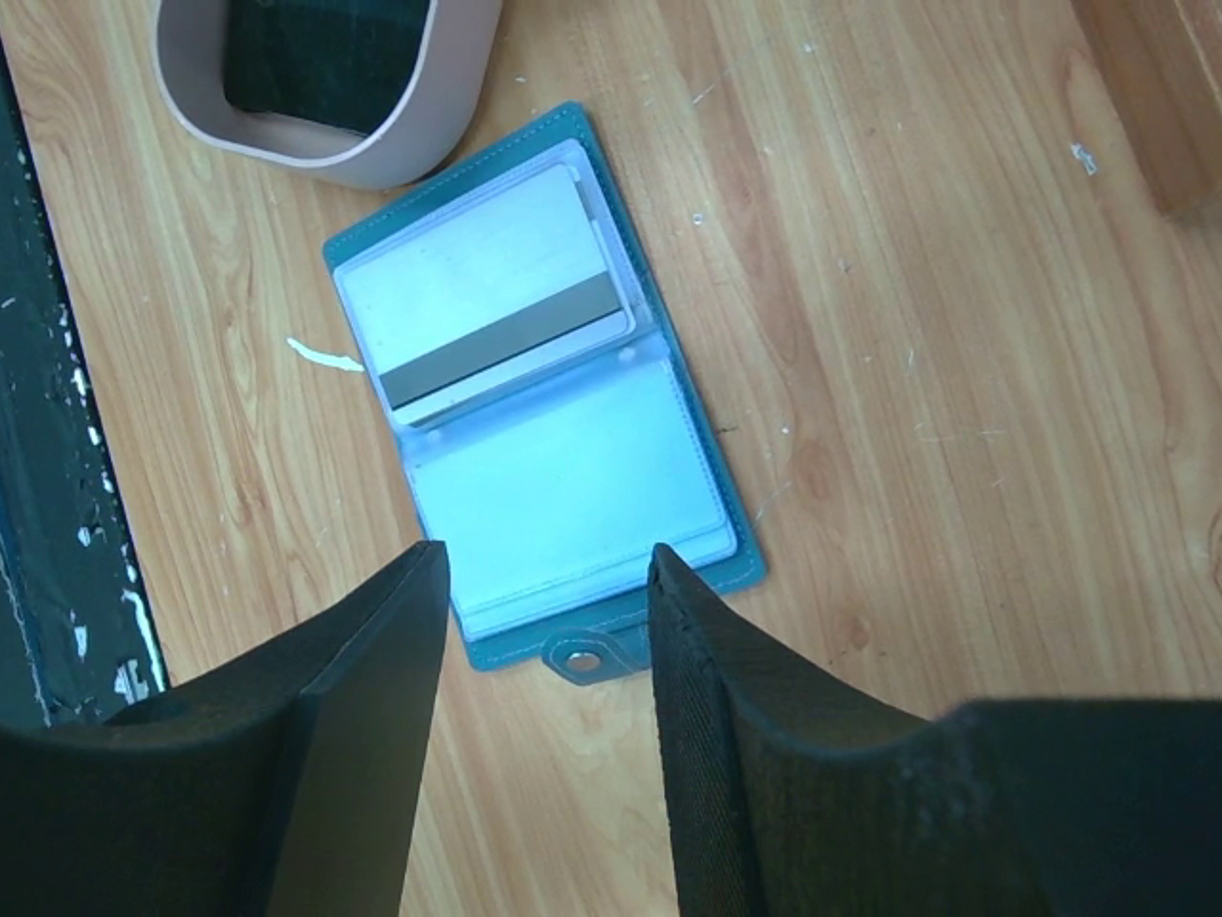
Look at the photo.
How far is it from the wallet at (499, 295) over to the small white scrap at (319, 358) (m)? It comes to 0.080 metres.
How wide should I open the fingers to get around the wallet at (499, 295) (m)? Probably around 0.100 metres.
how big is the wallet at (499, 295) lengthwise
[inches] Around 6.8 inches, longest side.
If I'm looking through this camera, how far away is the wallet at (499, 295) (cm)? The camera is 25.8 centimetres from the wallet at (499, 295).
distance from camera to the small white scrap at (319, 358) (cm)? Roughly 29.7 centimetres from the viewpoint.
